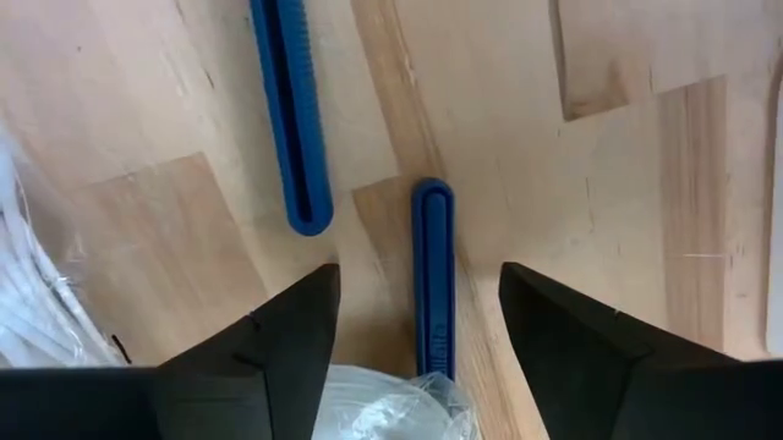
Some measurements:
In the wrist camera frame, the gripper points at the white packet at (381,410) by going down.
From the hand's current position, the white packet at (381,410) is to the left.
